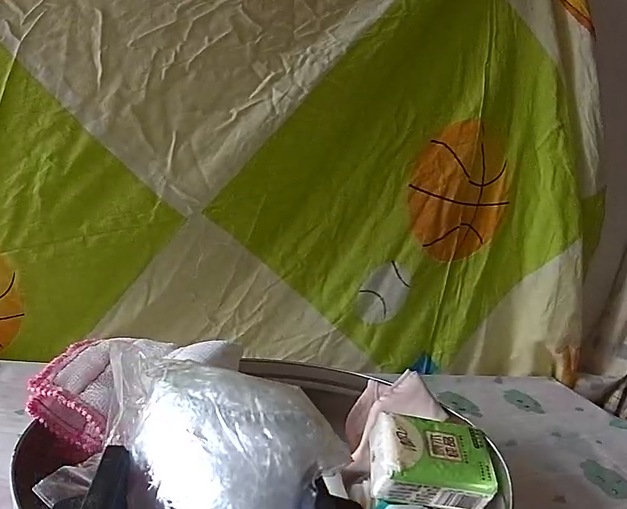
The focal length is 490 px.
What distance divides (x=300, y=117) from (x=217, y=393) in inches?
15.91

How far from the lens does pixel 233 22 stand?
1.453ft

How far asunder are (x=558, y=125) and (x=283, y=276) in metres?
0.391

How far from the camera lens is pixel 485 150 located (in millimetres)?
540

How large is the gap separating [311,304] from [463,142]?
255 mm

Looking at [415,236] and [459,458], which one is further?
[415,236]

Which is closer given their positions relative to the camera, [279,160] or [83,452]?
[83,452]

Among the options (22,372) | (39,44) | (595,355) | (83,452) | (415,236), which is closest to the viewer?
(83,452)

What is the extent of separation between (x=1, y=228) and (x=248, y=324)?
0.925 feet

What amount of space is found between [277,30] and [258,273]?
25.9 cm

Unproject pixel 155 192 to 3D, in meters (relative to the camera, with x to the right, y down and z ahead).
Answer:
(-0.150, -0.063, 0.450)

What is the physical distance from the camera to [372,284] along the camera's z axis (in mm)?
534

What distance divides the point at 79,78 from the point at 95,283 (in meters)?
0.212

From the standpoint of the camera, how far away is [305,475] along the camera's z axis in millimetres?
97

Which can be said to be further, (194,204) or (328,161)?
(328,161)

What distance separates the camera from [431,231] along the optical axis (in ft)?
1.761

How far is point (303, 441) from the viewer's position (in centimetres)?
10.2

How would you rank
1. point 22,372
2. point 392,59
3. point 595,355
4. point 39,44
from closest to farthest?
point 39,44 → point 22,372 → point 392,59 → point 595,355

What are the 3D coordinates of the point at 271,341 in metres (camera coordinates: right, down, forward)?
(-0.045, 0.095, 0.525)

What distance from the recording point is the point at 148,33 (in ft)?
1.387

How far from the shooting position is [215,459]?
0.096 m

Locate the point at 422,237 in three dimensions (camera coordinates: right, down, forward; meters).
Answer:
(0.122, -0.021, 0.536)

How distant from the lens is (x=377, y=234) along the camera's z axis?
0.530 m
